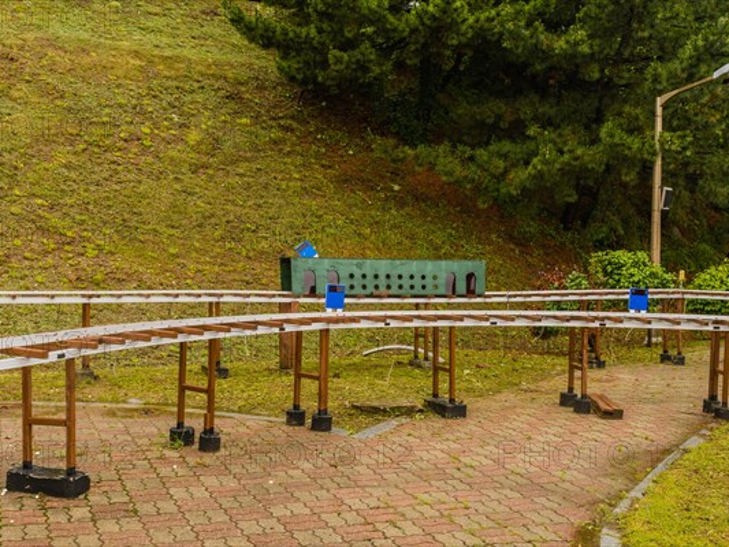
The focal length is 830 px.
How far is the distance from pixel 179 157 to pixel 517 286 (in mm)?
9314

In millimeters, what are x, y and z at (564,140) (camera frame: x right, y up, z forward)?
(4733, 3161, 19614)

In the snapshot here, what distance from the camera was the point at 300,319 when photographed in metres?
8.74

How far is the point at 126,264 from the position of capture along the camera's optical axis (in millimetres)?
16621

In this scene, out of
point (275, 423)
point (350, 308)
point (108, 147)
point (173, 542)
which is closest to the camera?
point (173, 542)

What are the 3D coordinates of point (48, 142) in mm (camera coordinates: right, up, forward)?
(-7783, 3217, 20286)

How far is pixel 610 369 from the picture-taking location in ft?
48.0

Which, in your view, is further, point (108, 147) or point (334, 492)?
point (108, 147)

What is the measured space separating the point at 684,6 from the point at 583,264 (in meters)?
7.12

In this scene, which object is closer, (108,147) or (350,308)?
(350,308)

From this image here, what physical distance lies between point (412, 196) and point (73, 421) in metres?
17.4

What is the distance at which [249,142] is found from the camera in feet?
76.7

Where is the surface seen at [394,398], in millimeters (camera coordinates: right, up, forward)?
(406, -1692, 11167)

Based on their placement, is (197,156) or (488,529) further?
(197,156)

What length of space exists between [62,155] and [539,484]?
16.1 metres

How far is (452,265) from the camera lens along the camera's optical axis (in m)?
12.7

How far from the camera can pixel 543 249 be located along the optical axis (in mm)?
23116

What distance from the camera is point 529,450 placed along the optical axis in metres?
8.72

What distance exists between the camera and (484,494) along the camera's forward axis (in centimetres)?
716

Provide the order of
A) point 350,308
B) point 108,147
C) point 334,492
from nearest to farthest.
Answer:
1. point 334,492
2. point 350,308
3. point 108,147

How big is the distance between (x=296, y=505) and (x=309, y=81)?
60.8 feet

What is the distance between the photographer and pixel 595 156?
18.8 meters

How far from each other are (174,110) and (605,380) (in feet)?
50.8
